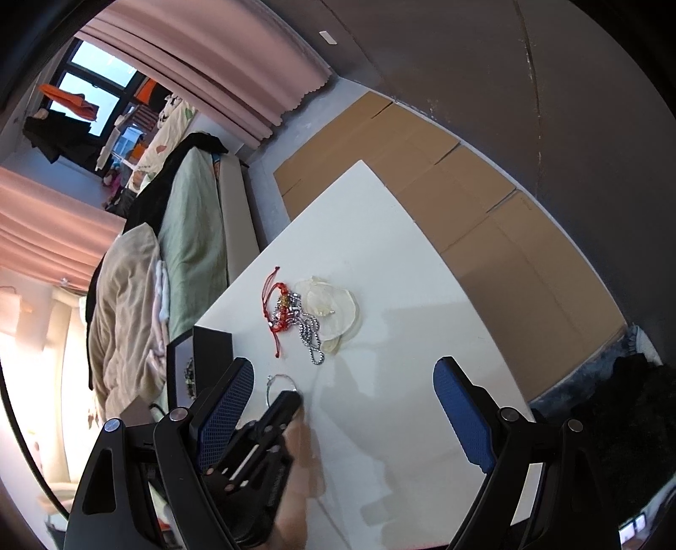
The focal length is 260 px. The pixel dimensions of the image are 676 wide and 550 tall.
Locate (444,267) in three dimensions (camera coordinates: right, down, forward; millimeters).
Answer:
(76, -17, 182)

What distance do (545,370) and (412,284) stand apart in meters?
0.478

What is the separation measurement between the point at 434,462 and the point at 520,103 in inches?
22.29

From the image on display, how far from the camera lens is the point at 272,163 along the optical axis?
128.9cm

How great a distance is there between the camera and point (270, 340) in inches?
10.88

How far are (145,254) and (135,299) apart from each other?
0.519 feet

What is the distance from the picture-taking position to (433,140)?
0.735 m

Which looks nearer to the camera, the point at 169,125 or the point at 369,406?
the point at 369,406

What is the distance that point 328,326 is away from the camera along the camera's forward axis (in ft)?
0.732

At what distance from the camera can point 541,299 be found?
18.07 inches

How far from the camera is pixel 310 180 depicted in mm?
1039

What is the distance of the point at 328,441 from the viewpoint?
0.663 ft

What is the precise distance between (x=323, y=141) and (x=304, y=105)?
547mm

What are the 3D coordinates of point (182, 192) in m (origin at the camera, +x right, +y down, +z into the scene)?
(-0.572, -0.354, 0.759)

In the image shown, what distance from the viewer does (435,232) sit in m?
0.657

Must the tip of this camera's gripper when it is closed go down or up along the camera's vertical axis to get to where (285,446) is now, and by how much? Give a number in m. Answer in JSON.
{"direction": "down", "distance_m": 0.079}

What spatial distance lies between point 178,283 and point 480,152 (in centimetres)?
90.8

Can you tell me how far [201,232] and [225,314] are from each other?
48.9 cm

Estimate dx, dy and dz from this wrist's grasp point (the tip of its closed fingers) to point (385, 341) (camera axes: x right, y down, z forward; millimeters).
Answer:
(32, 2, 69)

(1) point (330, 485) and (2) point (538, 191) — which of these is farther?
(2) point (538, 191)

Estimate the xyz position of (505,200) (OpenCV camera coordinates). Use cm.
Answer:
(43.1, -23.7, 55.6)

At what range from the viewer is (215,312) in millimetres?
361

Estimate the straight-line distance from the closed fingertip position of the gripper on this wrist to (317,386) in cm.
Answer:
11.0

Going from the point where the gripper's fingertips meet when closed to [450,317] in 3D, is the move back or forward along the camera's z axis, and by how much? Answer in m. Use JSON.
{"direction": "forward", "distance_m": 0.041}

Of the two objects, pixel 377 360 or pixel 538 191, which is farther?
pixel 538 191

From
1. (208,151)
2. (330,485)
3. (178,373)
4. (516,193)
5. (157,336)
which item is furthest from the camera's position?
(208,151)

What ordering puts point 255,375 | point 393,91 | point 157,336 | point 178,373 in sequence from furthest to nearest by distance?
point 393,91, point 157,336, point 178,373, point 255,375
